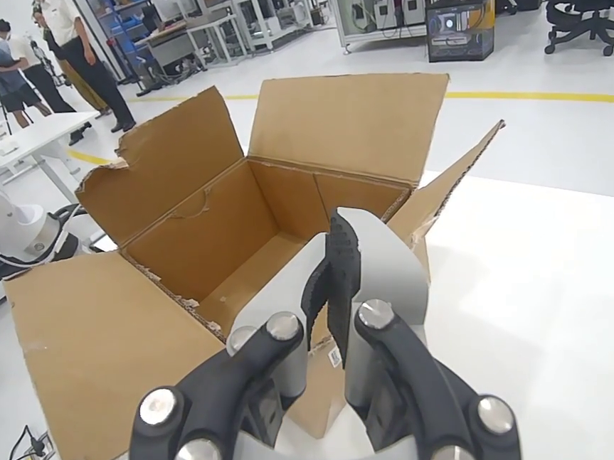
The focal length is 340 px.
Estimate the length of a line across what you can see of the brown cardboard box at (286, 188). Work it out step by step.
Real size ≈ 43.2 cm
Edges: (25, 356), (445, 88)
Size in pixels = sqrt((445 - 25)^2 + (356 - 88)^2) = 498 px
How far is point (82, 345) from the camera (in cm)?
26.0
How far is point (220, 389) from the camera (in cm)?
7.2
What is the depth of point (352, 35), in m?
3.51
